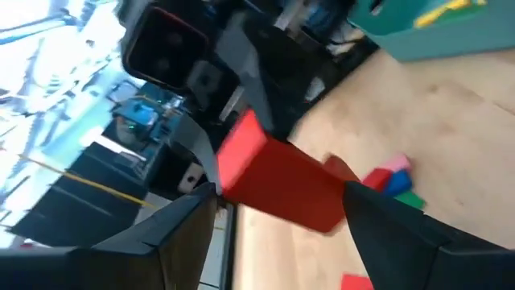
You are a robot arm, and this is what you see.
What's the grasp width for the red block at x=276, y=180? Approximately 3.0 cm.
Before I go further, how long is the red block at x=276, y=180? Maybe 6.5 cm.
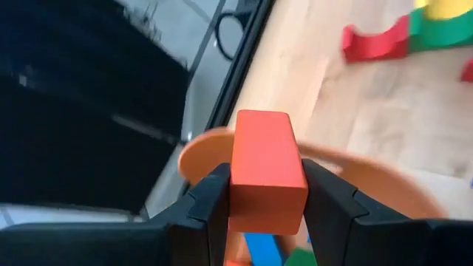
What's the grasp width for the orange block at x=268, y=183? Approximately 2.8 cm.
